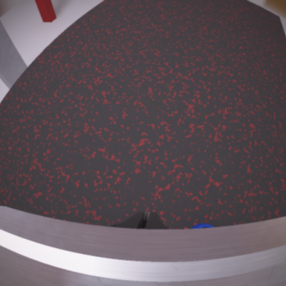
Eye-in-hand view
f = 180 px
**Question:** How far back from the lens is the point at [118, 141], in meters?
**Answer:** 0.297 m

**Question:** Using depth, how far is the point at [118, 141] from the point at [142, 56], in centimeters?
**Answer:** 21.1 cm

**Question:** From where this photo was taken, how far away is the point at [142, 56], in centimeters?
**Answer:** 37.3 cm

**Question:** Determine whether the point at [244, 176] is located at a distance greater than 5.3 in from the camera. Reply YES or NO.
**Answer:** YES

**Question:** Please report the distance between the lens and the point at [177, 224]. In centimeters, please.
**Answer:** 24.7 cm

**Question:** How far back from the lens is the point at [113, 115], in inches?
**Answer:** 12.4 in

